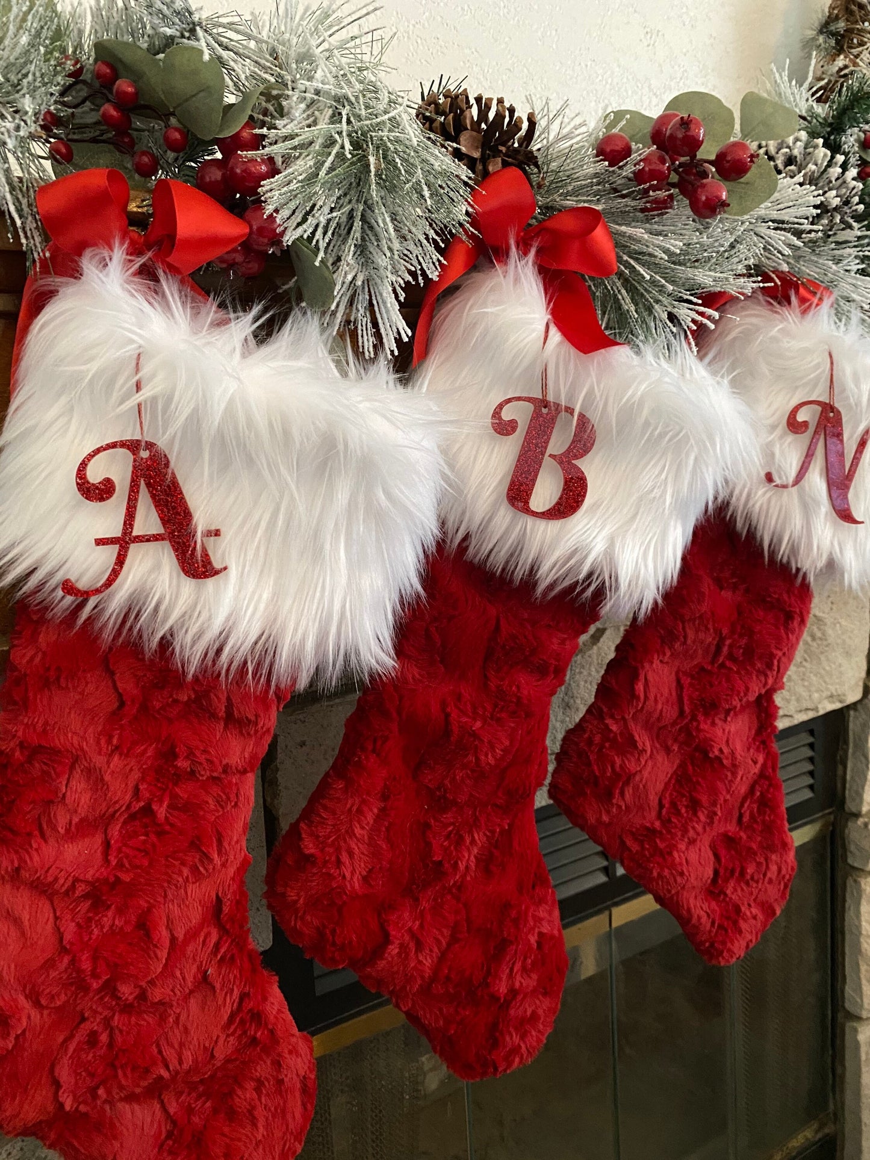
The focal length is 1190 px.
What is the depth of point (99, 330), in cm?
56.3
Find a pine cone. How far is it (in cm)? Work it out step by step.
Location: (479, 130)
Edge pixels: (420, 103), (537, 158)
Apparent span = √((537 − 420)² + (158 − 103)²) = 129 px
Actual span ≈ 7.1 cm
Depth = focal length × actual span ÷ apparent span = 1190 × 7.1 ÷ 129 = 65.5 cm
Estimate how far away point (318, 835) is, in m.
0.71
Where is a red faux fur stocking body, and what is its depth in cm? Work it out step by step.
Location: (443, 825)
Edge pixels: (434, 1048), (466, 560)
Apparent span = √((466 − 434)² + (1048 − 560)²) = 489 px
Actual span ≈ 29.9 cm
Depth = focal length × actual span ÷ apparent span = 1190 × 29.9 ÷ 489 = 72.8 cm
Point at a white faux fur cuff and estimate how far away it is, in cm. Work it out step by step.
Location: (619, 468)
Edge pixels: (442, 311), (682, 551)
Apparent span = √((682 − 442)² + (551 − 311)²) = 339 px
Actual span ≈ 19.2 cm
Depth = focal length × actual span ÷ apparent span = 1190 × 19.2 ÷ 339 = 67.4 cm
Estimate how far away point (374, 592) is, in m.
0.62
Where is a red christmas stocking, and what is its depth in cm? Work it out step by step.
Location: (499, 669)
Edge pixels: (400, 1006), (586, 356)
Apparent span = √((586 − 400)² + (1006 − 356)²) = 676 px
Actual span ≈ 40.7 cm
Depth = focal length × actual span ÷ apparent span = 1190 × 40.7 ÷ 676 = 71.6 cm
